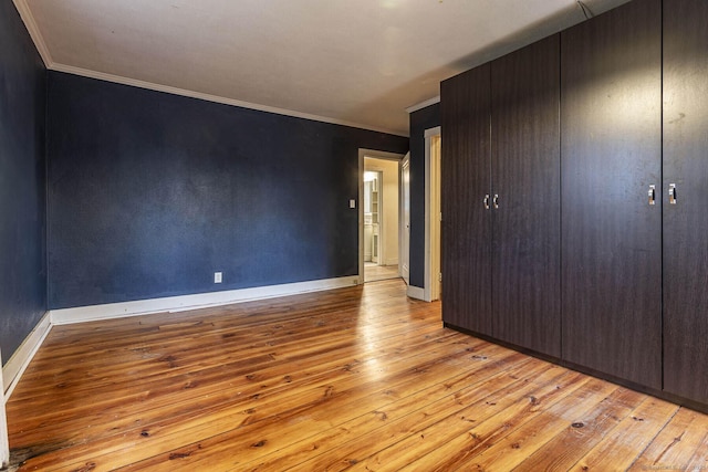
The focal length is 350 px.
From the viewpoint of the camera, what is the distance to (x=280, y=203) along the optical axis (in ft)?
14.9

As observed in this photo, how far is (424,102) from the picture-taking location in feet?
13.5

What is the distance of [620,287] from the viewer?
6.66 ft

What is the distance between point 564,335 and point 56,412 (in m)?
2.94

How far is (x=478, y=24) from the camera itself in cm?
247

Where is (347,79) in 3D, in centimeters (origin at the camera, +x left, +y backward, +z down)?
(6, -345, -155)

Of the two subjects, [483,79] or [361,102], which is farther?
[361,102]

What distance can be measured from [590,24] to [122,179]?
4.09 metres

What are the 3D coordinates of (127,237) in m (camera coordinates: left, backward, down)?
(2.30, -3.56, 0.01)

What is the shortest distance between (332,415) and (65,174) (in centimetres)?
335

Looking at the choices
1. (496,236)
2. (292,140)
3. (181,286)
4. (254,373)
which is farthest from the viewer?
(292,140)

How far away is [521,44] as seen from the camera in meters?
2.76

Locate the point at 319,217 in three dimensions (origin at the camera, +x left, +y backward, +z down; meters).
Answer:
(0.49, -4.89, -0.26)

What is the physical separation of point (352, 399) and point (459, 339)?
4.23 ft

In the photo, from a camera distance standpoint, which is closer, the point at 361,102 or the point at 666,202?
the point at 666,202

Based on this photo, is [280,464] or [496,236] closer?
[280,464]

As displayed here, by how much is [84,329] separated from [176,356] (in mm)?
1254

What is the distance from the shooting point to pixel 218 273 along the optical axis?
4.11 meters

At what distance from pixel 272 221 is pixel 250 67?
1.87 meters

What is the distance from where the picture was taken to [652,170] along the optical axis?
189cm

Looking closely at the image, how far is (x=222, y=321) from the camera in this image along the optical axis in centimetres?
341

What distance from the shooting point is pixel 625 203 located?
1991mm

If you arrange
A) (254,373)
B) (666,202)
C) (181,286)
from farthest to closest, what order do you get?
(181,286) > (254,373) > (666,202)
